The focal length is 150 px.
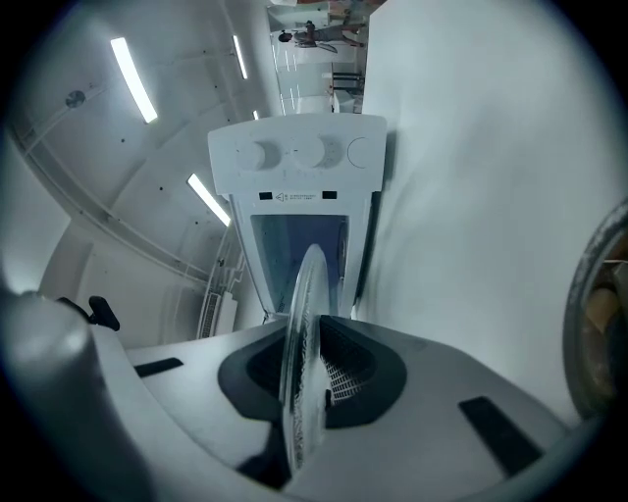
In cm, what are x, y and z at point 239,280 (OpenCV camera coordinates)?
(-172.9, 74.0, 312.7)

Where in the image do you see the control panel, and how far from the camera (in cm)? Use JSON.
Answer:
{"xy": [299, 158], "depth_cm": 14.9}

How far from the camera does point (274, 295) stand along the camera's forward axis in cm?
38.0

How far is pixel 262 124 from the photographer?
0.471 ft

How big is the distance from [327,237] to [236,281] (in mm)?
3307

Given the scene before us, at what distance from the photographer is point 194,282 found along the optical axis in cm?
239.1

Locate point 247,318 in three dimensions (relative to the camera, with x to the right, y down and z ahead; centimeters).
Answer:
(-148.1, 151.9, 289.4)

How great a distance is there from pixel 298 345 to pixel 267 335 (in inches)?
0.83

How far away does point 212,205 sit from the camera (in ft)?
7.313

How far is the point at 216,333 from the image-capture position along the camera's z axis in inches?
90.79

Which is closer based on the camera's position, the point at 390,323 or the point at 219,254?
the point at 390,323

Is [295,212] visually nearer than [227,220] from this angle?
Yes

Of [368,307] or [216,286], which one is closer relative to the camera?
[368,307]

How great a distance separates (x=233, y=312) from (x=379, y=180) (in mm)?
3588

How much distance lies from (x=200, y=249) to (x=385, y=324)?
3.533m

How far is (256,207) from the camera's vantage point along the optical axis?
0.236 m

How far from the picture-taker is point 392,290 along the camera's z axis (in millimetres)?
176

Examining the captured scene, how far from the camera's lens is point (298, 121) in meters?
0.141
